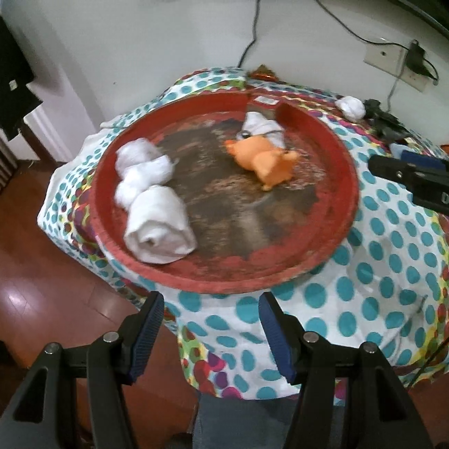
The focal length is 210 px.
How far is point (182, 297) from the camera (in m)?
0.195
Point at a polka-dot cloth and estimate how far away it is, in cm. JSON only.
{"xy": [389, 287], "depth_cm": 16.2}
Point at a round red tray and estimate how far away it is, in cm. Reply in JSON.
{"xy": [257, 239], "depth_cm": 20.7}
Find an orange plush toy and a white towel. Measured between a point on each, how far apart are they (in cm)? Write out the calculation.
Orange plush toy: at (255, 153), depth ~ 21.5 cm
White towel: at (159, 234), depth ~ 16.7 cm
Difference across the image ~ 12.7 cm
Depth difference = 21.5 - 16.7 = 4.8 cm
Total distance = sqrt(difference across the image**2 + depth difference**2) = sqrt(12.7**2 + 4.8**2) = 13.6 cm
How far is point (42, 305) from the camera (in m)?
0.807
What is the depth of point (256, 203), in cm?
22.6
